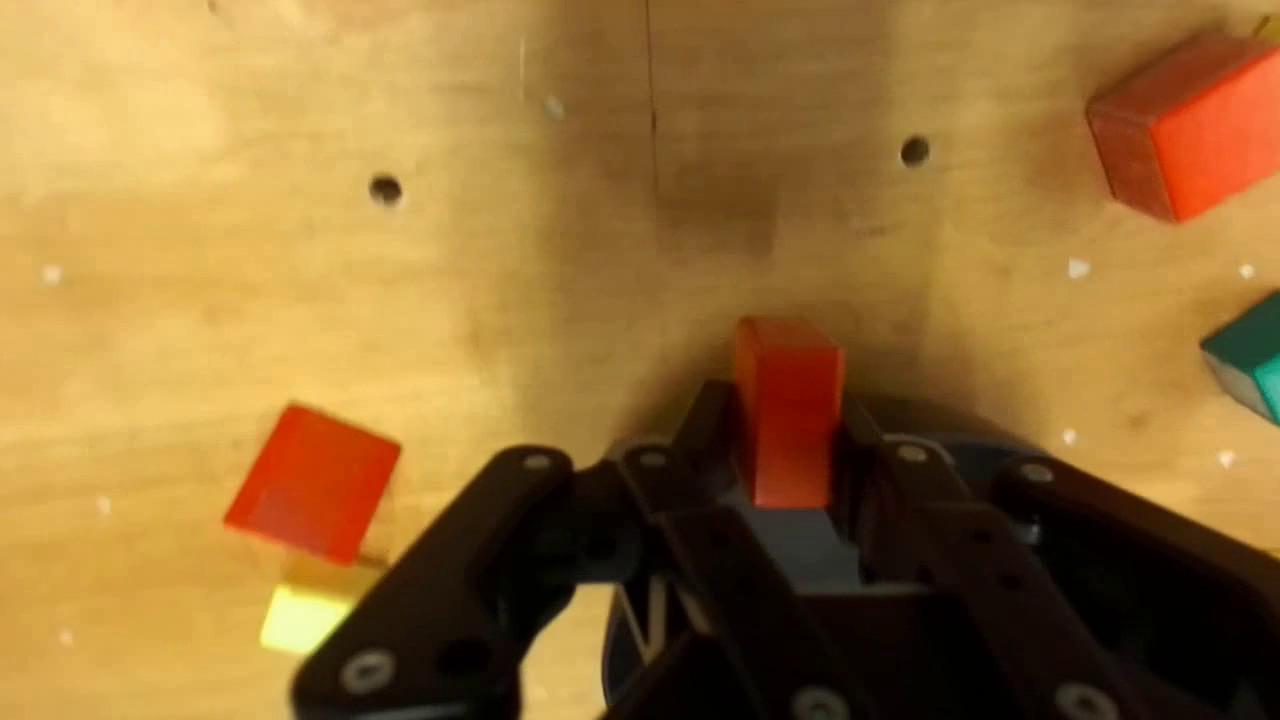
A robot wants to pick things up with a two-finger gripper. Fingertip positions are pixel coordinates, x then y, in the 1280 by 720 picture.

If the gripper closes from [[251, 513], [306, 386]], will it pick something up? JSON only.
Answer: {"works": true}

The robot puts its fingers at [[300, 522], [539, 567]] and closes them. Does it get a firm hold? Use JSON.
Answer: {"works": false, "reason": "slips"}

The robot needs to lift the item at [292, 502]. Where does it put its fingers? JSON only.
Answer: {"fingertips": [[184, 457], [451, 494]]}

